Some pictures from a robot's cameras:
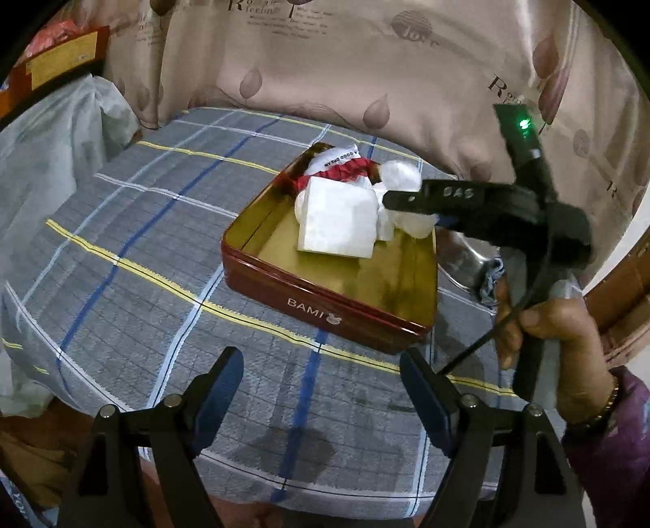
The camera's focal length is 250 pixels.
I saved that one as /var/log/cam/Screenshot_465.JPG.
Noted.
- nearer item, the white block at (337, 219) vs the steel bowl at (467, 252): white block
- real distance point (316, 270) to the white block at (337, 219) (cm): 5.3
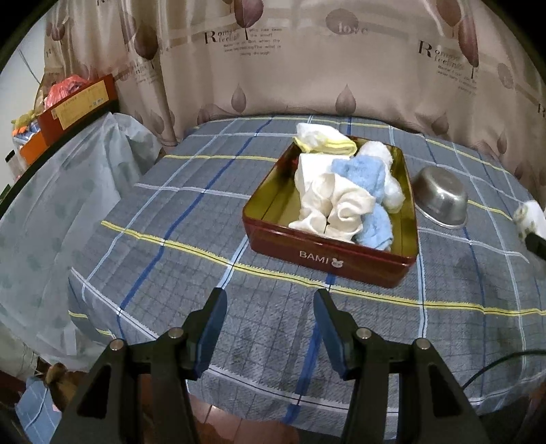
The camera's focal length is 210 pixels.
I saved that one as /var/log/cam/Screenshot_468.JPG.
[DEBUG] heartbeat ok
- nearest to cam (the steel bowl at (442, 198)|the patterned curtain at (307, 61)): steel bowl
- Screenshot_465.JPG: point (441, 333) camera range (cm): 23.4
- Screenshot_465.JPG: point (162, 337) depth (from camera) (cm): 16.4
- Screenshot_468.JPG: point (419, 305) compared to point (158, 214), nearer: point (419, 305)
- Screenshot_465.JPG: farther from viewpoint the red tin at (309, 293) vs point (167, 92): point (167, 92)
